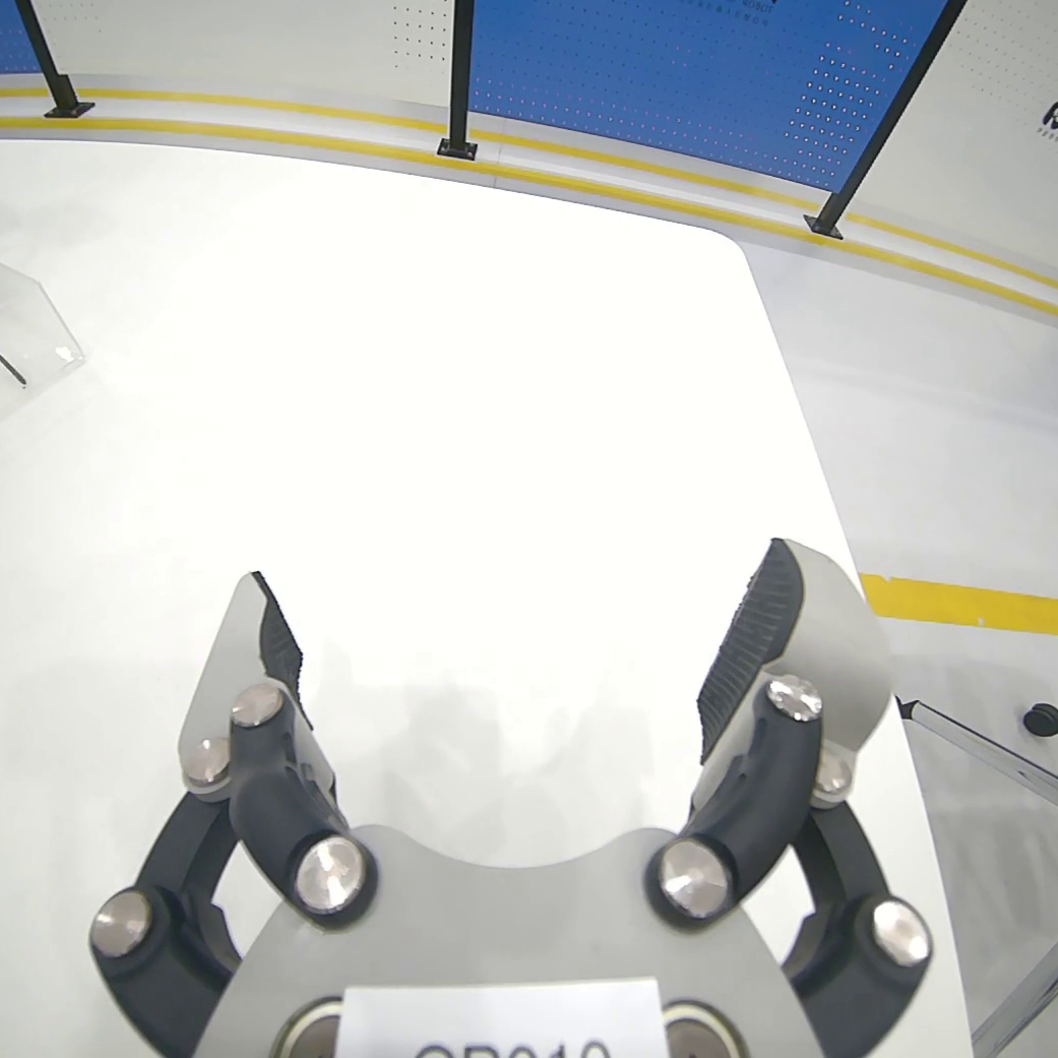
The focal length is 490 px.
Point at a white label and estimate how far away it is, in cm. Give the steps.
Pixel: (607, 1018)
Endpoints: (341, 1018), (662, 1018)
Size in pixels = 662 - 341 = 321 px
Real size ~ 3.2 cm
Depth = focal length * real size / size in pixels = 490 * 3.2 / 321 = 4.9 cm
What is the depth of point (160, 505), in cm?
20.7
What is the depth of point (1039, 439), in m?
1.576
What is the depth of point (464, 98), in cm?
164.3
